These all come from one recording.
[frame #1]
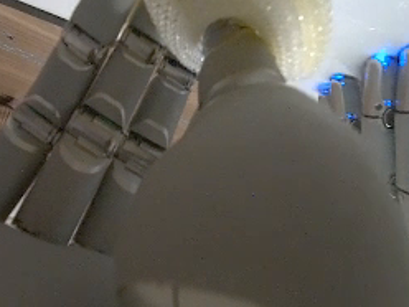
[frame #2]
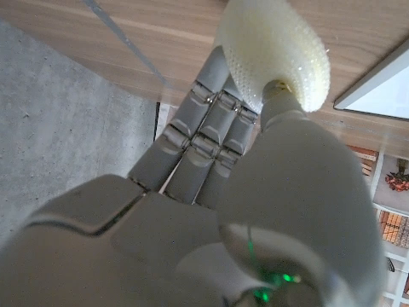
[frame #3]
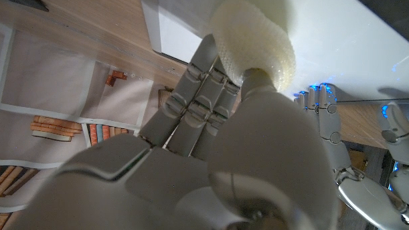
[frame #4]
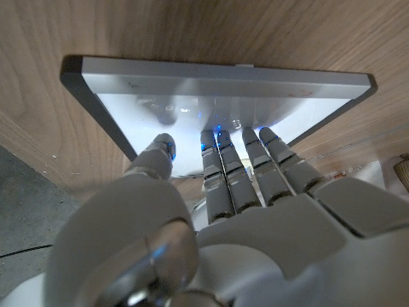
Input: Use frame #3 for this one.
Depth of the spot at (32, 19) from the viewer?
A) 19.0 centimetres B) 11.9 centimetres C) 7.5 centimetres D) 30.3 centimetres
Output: D) 30.3 centimetres
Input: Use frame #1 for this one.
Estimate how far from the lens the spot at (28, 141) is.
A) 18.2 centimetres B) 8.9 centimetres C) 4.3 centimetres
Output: B) 8.9 centimetres
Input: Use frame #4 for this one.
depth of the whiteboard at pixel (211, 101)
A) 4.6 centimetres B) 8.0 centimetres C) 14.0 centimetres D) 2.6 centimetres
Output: C) 14.0 centimetres
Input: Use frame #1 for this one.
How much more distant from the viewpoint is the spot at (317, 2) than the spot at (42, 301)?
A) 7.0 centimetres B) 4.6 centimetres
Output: B) 4.6 centimetres
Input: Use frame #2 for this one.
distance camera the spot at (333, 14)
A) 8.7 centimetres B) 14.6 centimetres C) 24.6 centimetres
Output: B) 14.6 centimetres
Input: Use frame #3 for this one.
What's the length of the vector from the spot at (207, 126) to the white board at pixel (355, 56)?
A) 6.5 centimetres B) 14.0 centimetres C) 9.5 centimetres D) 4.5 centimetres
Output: B) 14.0 centimetres
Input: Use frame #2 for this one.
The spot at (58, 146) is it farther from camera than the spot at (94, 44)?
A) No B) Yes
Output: B) Yes
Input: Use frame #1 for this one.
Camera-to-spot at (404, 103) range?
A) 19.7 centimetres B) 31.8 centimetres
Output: A) 19.7 centimetres
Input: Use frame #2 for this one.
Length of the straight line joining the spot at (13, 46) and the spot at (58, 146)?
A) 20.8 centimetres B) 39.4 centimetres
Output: A) 20.8 centimetres
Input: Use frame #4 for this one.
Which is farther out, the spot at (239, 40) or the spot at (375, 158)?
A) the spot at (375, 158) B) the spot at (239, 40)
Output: A) the spot at (375, 158)
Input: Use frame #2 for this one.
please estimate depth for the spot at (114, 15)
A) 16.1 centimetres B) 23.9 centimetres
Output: B) 23.9 centimetres
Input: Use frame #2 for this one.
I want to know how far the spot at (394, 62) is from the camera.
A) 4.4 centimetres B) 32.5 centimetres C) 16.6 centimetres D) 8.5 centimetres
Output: C) 16.6 centimetres
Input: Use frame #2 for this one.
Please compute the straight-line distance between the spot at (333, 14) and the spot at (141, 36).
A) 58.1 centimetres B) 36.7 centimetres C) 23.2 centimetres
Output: C) 23.2 centimetres
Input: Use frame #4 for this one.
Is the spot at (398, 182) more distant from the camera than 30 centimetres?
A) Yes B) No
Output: A) Yes
